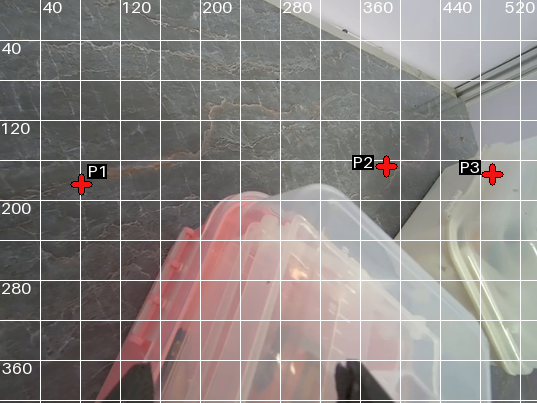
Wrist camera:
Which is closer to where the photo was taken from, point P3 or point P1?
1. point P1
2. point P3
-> 1.
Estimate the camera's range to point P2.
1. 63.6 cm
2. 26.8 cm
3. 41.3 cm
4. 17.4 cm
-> 3.
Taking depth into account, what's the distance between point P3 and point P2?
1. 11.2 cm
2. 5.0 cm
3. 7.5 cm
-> 1.
